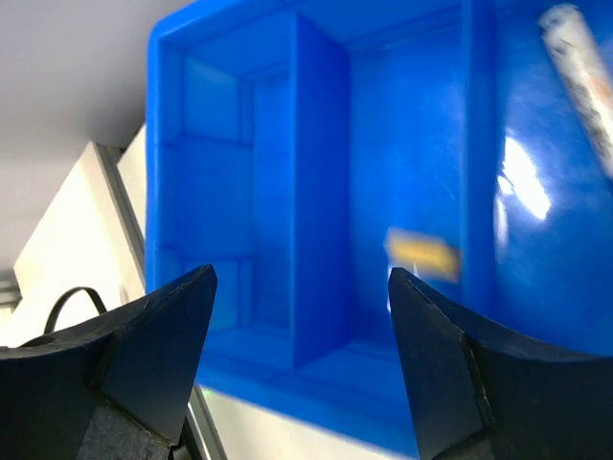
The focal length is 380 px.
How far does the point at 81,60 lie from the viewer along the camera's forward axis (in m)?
0.34

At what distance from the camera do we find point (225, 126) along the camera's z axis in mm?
255

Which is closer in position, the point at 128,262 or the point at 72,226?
the point at 128,262

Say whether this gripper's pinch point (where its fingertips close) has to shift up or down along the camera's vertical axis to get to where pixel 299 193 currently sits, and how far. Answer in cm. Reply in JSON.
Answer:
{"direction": "up", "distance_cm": 3.6}

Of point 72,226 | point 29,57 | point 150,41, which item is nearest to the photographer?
point 150,41

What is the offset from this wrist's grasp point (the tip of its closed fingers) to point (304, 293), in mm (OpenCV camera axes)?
(0, 16, 47)

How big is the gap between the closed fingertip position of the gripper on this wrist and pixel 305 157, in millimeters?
72

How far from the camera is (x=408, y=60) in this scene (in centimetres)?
20.6

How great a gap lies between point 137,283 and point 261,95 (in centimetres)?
22.0

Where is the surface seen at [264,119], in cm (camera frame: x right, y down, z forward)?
(-3.6, -7.6, 26.6)

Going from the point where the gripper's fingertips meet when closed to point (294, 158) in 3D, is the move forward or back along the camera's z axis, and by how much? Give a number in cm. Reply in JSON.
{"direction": "forward", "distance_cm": 3.9}

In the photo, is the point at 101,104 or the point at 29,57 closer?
the point at 29,57

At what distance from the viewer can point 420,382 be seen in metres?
0.11

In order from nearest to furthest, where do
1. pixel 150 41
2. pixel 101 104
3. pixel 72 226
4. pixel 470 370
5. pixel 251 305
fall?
pixel 470 370
pixel 150 41
pixel 251 305
pixel 101 104
pixel 72 226

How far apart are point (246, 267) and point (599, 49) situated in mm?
230

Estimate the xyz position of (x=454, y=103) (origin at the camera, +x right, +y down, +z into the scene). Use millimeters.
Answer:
(71, -64, 191)

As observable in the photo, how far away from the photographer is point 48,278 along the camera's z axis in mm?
478

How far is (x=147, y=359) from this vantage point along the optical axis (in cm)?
9.3

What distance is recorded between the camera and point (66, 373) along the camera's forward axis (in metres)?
0.06

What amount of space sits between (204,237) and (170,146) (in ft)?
0.20

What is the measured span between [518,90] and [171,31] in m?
0.18

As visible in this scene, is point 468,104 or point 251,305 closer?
point 468,104

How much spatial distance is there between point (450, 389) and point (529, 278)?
11.5cm

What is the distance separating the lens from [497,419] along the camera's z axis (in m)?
0.06

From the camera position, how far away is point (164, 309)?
0.10m

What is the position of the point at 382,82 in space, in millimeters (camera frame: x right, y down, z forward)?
(39, -83, 214)

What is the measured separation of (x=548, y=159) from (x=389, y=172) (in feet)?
0.25
